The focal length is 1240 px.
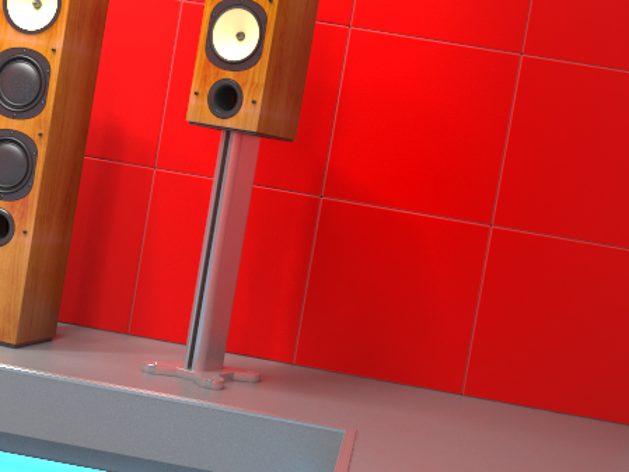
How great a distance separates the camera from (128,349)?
3.44 meters

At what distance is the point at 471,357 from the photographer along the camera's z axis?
3608 millimetres

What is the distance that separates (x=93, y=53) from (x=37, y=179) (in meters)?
0.39

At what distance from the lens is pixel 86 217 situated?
12.1 feet

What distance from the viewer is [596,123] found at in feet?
11.7

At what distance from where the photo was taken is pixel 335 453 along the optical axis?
2853 mm

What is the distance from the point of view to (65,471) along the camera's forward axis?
119 inches

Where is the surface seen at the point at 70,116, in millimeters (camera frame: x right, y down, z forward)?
(-634, -310, 3227)

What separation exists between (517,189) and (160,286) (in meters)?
1.08

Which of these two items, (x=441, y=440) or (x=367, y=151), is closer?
(x=441, y=440)

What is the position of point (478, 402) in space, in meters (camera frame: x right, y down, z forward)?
(0.47, 0.47, 3.54)

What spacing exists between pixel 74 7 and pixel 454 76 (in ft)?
3.64

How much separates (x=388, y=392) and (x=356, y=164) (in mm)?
668

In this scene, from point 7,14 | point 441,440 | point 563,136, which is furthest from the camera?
point 563,136

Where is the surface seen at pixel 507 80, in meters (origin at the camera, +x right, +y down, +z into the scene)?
(0.56, -0.45, 3.57)

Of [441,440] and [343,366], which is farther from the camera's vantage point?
[343,366]

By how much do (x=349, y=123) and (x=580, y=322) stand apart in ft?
2.88

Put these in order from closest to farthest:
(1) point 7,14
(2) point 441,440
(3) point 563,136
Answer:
(2) point 441,440
(1) point 7,14
(3) point 563,136

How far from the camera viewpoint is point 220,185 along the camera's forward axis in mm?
3150

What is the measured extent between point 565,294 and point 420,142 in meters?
0.60

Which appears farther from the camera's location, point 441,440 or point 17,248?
point 17,248

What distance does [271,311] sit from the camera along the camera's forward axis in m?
3.65

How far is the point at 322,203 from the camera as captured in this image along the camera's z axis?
3.62 meters
